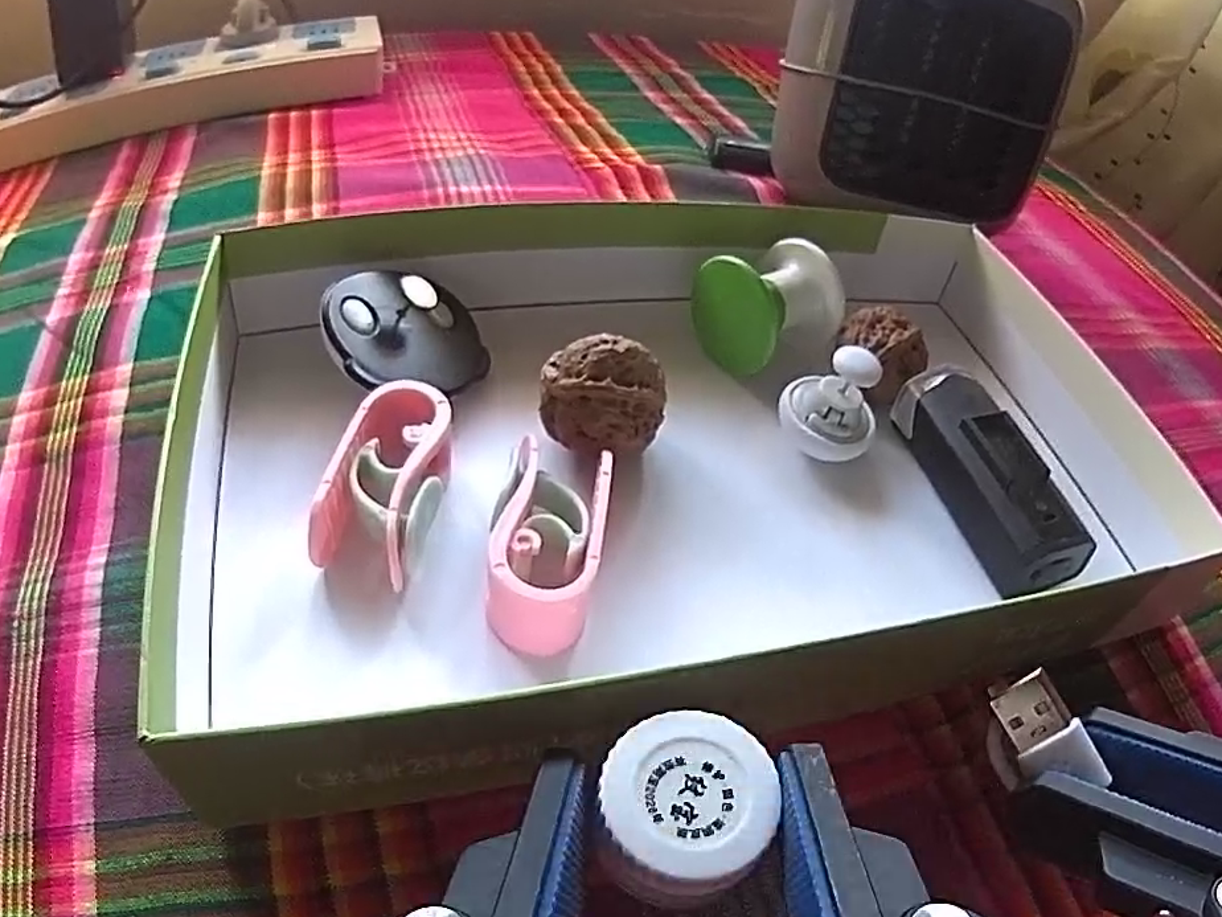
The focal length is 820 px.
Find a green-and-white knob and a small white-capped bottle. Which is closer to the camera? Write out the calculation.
Green-and-white knob: at (759, 306), depth ≈ 20.5 cm
Small white-capped bottle: at (687, 811), depth ≈ 11.0 cm
Compare the depths: 11.0 < 20.5
Closer: small white-capped bottle
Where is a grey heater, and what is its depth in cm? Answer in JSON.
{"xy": [925, 66], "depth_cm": 25.5}
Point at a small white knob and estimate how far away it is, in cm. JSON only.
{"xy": [824, 410], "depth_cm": 20.0}
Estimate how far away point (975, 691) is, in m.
0.17
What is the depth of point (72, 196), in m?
0.25
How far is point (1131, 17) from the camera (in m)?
0.48
